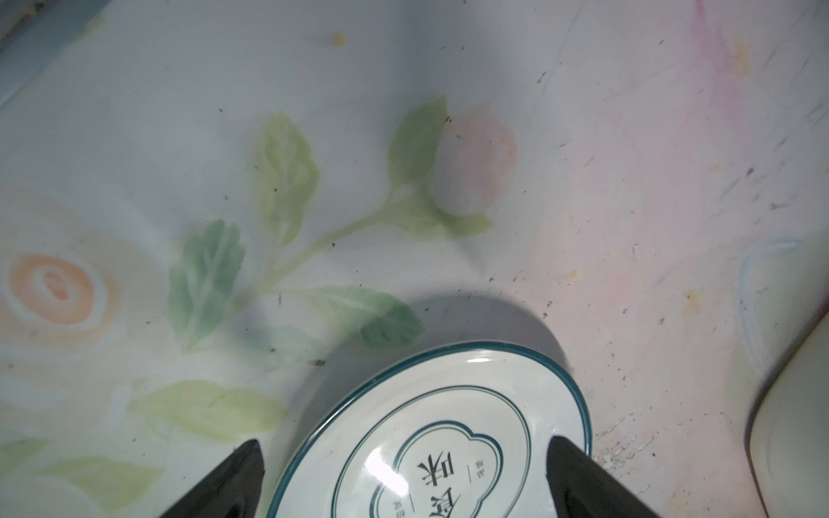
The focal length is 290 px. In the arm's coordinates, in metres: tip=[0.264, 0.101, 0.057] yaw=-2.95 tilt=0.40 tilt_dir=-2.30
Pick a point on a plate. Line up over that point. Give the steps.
Plate: pixel (425, 439)
Where the gripper would land: (373, 365)
Offset right in the image ≈ 0.026 m
Offset up in the image ≈ -0.044 m
Image right, in the arm's axes = (cos(yaw), sin(yaw)) = (cos(-2.95), sin(-2.95)) = (-0.982, -0.190)
Image up, in the arm's axes = (-sin(yaw), cos(yaw)) = (0.190, -0.982)
Move = offset right * image right + offset up * image up = 0.026 * (-0.982, -0.190) + (-0.044) * (0.190, -0.982) = (-0.034, 0.038) m
New position = tip + move = (0.264, 0.101) + (-0.034, 0.038) = (0.230, 0.139) m
Distance to move = sqrt((-0.034)^2 + 0.038^2) = 0.051 m
Lined up already (within 0.02 m)? 0.051 >= 0.02, so no
